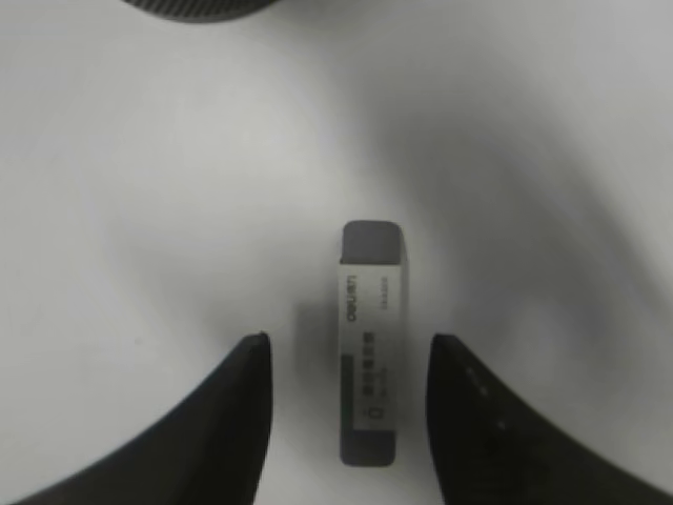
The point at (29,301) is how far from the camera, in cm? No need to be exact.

Roughly 16 cm

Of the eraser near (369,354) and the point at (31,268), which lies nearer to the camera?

The eraser near (369,354)

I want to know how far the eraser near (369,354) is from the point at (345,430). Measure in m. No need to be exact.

Roughly 0.02 m

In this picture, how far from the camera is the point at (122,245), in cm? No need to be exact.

Roughly 16 cm

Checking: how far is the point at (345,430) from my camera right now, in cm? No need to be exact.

Roughly 14 cm

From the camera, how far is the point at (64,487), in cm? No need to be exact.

Roughly 6 cm

